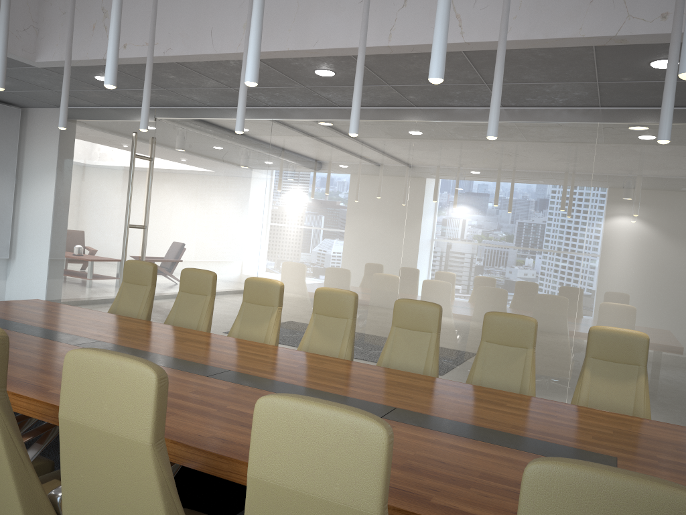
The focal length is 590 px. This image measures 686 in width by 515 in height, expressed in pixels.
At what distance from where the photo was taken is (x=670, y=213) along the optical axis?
5.93m

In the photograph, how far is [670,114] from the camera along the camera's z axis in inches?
136

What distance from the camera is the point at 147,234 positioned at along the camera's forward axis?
8760mm

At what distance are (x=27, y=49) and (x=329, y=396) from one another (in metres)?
5.46

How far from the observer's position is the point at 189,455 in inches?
104

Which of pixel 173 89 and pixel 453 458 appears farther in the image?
pixel 173 89

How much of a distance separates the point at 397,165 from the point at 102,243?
4863 millimetres

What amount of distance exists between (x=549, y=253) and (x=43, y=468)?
511 centimetres

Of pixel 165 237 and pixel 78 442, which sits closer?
pixel 78 442

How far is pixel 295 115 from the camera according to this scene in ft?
25.3

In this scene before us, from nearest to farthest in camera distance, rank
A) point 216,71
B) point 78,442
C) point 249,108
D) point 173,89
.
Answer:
1. point 78,442
2. point 216,71
3. point 173,89
4. point 249,108

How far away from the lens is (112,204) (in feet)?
29.7

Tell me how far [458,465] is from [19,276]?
939 centimetres

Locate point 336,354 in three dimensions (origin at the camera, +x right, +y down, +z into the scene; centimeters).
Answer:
(-6, 88, 539)

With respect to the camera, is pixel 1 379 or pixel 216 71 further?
pixel 216 71

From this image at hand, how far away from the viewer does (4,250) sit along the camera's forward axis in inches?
385

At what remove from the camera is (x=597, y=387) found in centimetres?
457

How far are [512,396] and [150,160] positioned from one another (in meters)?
6.56

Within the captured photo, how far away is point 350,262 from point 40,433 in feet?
15.4

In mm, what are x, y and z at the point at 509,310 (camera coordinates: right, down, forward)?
(1842, 589, 6573)

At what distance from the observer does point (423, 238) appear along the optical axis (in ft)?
22.9

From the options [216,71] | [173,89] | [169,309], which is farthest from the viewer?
[169,309]

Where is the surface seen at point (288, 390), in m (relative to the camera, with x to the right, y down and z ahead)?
(-0.34, 0.83, 3.73)
